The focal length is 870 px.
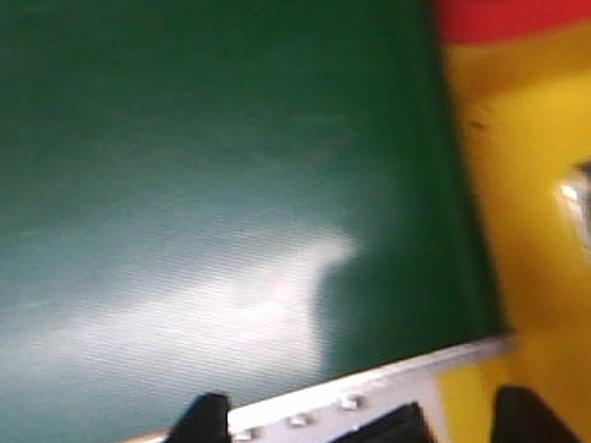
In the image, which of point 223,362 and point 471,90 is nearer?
point 223,362

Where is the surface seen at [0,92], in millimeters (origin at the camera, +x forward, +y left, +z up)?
(235, 77, 34)

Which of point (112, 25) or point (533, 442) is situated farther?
point (112, 25)

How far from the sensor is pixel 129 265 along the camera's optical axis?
0.745 feet

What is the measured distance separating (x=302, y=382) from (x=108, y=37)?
10.3 centimetres

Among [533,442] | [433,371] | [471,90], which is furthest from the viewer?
[471,90]

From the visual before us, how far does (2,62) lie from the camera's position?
235 millimetres

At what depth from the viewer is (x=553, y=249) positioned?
0.914ft

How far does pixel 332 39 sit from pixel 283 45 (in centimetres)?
1.3

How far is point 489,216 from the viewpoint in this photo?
0.28 meters

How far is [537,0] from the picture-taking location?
25.7 centimetres

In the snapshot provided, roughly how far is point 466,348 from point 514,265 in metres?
0.07

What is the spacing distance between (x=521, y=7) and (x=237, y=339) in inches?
5.12

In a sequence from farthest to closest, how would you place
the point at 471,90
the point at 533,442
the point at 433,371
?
the point at 471,90, the point at 433,371, the point at 533,442

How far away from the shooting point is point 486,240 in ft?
0.73

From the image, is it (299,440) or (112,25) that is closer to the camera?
(112,25)

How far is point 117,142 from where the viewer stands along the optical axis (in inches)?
9.06

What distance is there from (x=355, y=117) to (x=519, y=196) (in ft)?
0.27

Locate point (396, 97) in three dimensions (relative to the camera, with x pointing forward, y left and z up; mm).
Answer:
(223, -26, 32)

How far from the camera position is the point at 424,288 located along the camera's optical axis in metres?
0.22

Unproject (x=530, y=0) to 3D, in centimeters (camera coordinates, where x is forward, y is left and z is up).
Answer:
(25.7, -7.0, 6.6)

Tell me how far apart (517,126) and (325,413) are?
0.388ft

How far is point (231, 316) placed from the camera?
223 mm
